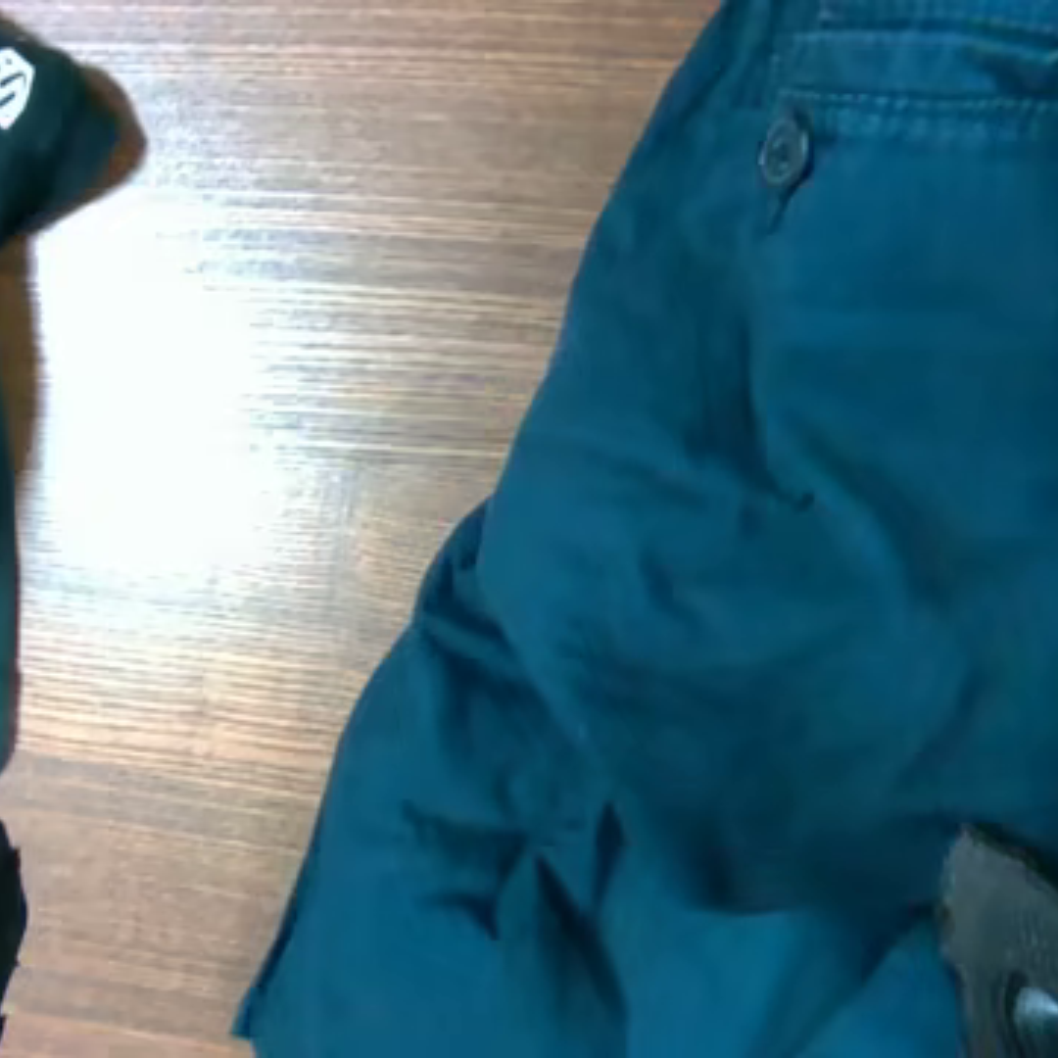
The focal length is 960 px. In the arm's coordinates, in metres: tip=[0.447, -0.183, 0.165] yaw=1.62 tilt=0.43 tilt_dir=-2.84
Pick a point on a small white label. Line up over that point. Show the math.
Small white label: pixel (4, 74)
Going straight down, the gripper lands at: (553, 627)
Error right in the image ~ -0.149 m
Error up in the image ~ 0.150 m
Image right, in the arm's axes = (cos(yaw), sin(yaw)) = (cos(1.62), sin(1.62)) = (-0.049, 0.999)
Image up, in the arm's axes = (-sin(yaw), cos(yaw)) = (-0.999, -0.049)
Move = error right * image right + error up * image up = -0.149 * (-0.049, 0.999) + 0.150 * (-0.999, -0.049) = (-0.143, -0.156) m
Goal = tip + move = (0.447, -0.183) + (-0.143, -0.156) = (0.304, -0.339) m
Distance to move = sqrt((-0.143)**2 + (-0.156)**2) = 0.212 m
Lined up already (within 0.02 m)? 0.212 >= 0.02, so no
